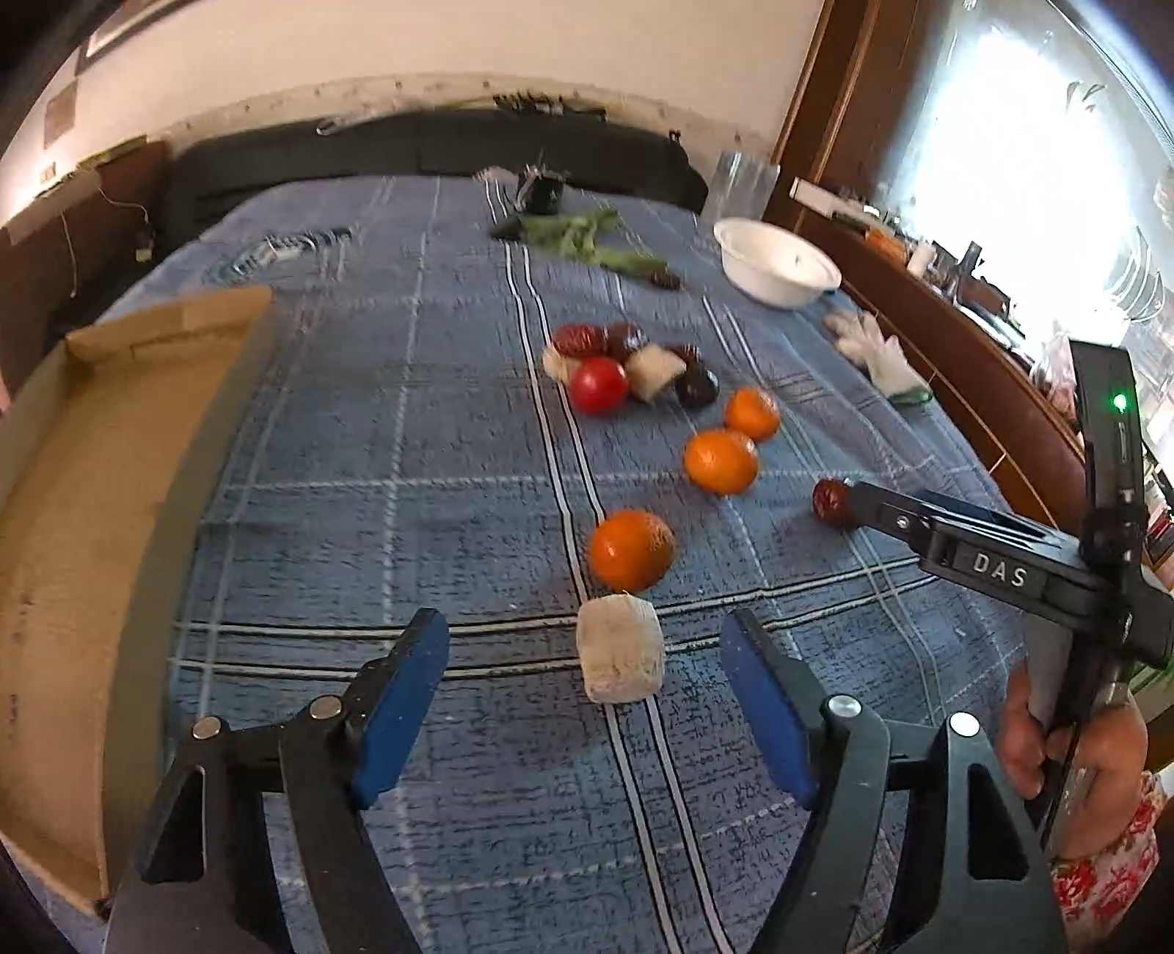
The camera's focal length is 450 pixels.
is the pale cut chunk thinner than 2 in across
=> yep
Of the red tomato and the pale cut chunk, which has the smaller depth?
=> the pale cut chunk
